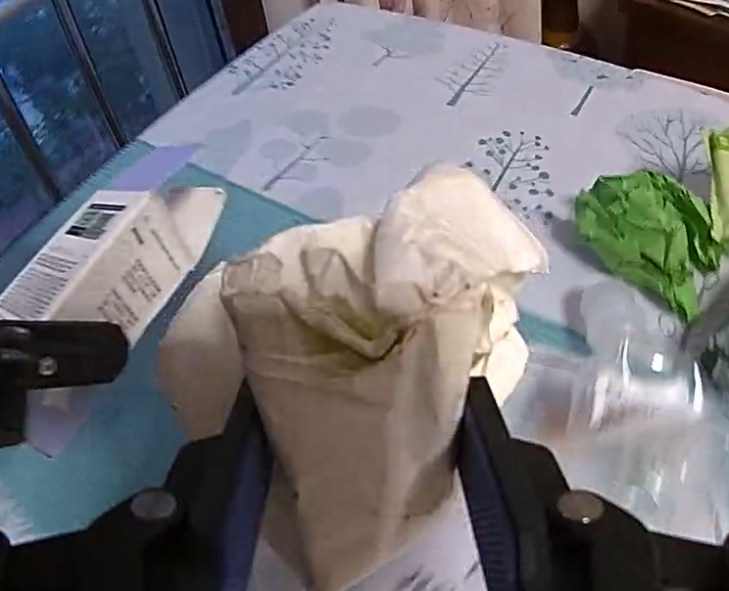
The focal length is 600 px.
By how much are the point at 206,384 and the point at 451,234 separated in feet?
0.206

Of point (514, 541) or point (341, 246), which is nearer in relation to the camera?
point (514, 541)

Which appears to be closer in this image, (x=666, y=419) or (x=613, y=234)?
(x=666, y=419)

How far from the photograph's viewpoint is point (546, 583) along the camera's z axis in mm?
73

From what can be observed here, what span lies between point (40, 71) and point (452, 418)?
689 millimetres

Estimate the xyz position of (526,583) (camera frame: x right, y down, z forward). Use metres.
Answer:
(0.022, 0.039, 0.073)

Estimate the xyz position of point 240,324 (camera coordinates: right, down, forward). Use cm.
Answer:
(-2.4, 0.6, 11.8)

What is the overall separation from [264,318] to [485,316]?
0.042 m

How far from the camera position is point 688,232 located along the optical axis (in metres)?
0.254

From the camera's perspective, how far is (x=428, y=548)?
221mm

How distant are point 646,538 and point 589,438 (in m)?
0.158

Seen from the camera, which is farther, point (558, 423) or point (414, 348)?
point (558, 423)

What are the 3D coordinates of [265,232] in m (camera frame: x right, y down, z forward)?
(-0.057, -0.036, 0.338)

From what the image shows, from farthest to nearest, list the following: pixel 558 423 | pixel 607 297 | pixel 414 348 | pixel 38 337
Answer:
pixel 607 297 > pixel 558 423 > pixel 38 337 > pixel 414 348

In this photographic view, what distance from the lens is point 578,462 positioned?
0.739 feet

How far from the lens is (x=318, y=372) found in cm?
10.7

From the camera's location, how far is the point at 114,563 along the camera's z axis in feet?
0.228

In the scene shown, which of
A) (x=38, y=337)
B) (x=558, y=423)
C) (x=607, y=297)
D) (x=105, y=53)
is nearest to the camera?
(x=38, y=337)

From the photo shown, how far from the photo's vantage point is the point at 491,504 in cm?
9.3

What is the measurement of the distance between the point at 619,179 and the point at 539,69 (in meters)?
0.169

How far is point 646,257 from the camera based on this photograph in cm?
25.9

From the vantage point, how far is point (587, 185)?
0.329 metres

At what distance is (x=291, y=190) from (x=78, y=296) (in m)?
0.215
